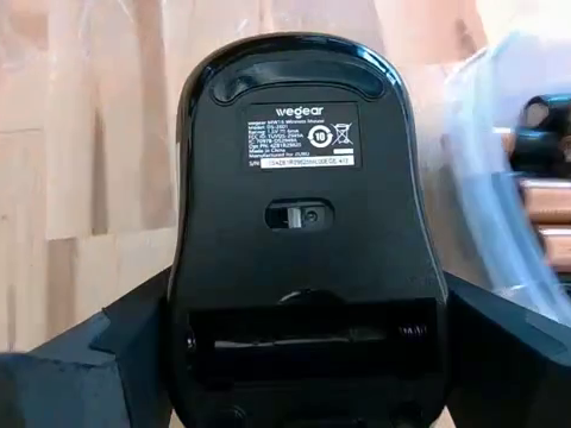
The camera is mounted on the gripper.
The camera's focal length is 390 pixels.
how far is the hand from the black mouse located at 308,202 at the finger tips 36 mm
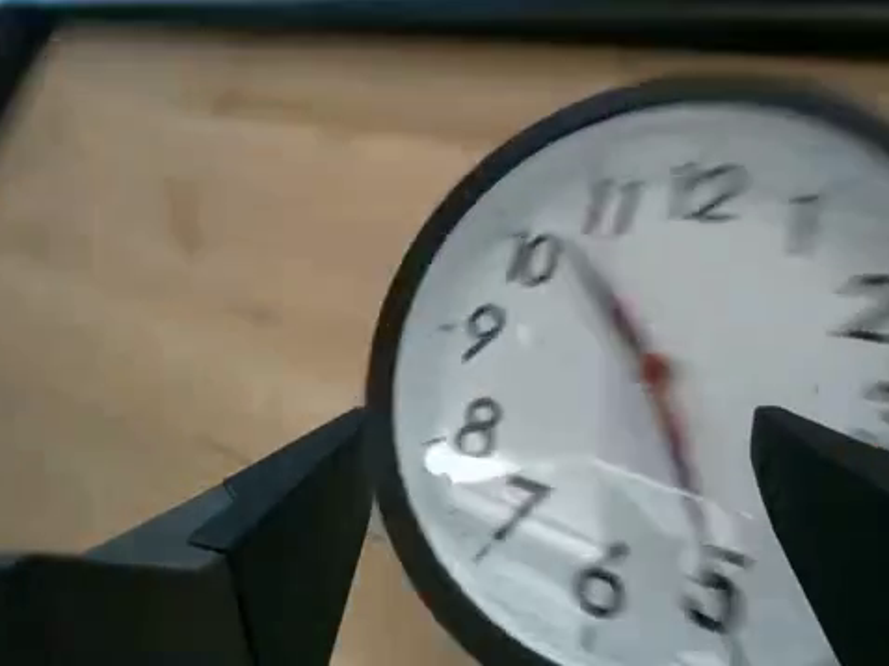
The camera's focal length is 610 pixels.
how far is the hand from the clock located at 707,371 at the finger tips 101 mm
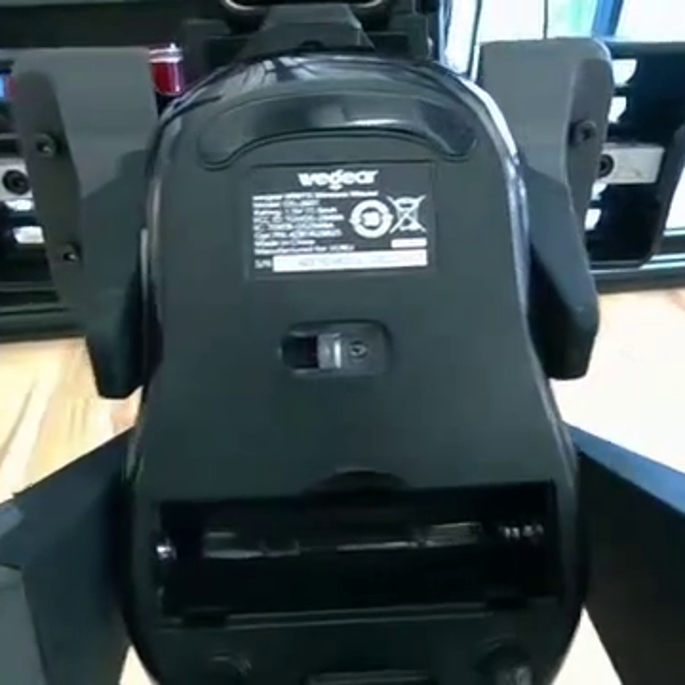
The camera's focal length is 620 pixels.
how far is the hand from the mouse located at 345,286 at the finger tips 39 mm
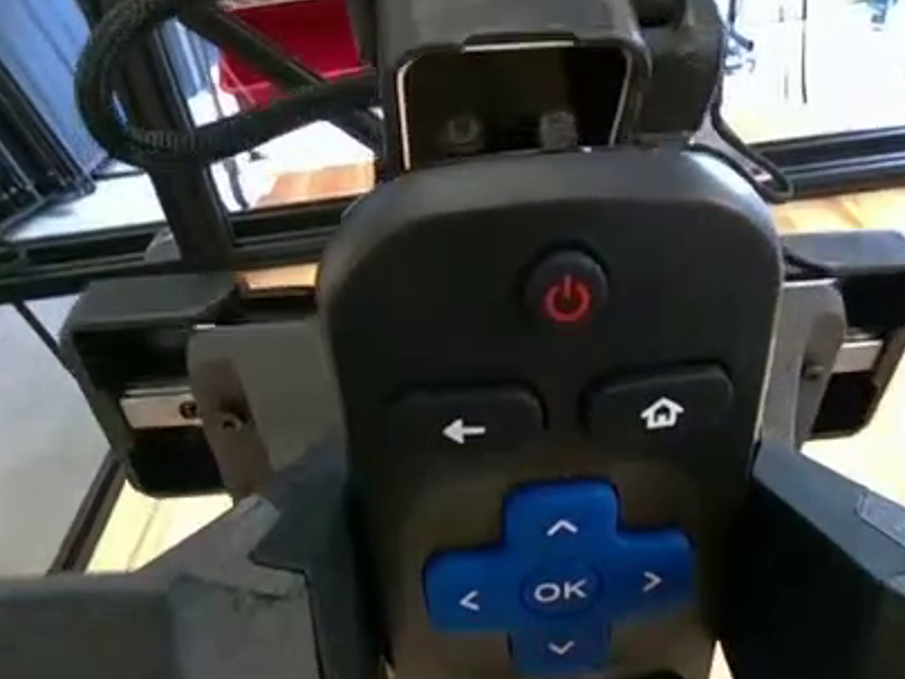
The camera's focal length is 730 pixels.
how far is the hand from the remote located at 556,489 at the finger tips 37 mm
